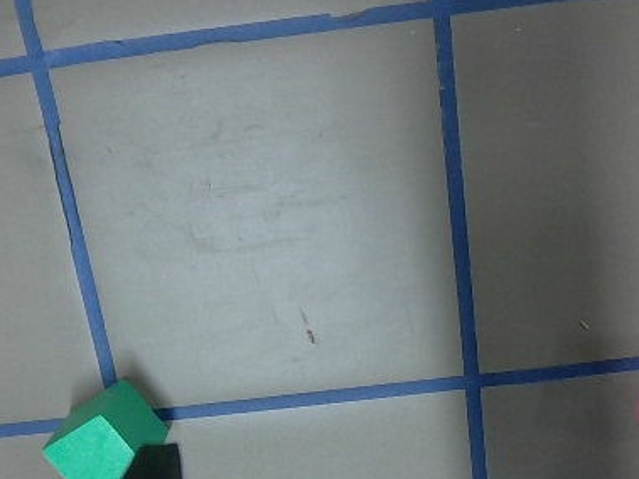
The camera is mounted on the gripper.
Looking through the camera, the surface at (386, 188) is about 48.3 cm away.
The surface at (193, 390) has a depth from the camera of 52.8 cm.
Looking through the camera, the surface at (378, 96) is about 46.9 cm away.
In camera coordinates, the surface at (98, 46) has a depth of 47.1 cm.
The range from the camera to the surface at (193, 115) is 47.9 cm.
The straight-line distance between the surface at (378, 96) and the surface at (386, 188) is 5.5 cm.
